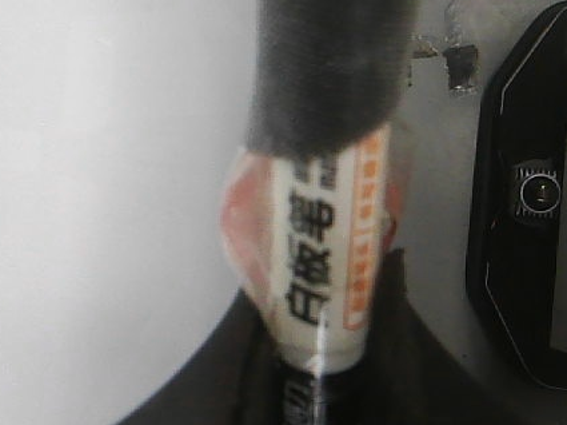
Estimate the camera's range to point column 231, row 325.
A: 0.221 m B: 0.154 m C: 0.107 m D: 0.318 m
C

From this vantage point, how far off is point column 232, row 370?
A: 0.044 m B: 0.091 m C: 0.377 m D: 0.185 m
B

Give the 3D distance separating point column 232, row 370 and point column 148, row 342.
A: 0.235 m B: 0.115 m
A

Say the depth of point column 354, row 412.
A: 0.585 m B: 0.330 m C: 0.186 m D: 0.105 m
D

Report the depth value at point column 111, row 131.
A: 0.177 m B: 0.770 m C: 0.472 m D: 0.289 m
D

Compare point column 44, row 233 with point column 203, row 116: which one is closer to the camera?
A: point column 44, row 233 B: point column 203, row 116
A

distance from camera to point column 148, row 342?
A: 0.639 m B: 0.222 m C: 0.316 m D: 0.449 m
C

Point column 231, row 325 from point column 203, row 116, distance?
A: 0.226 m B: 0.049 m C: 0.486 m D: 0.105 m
A

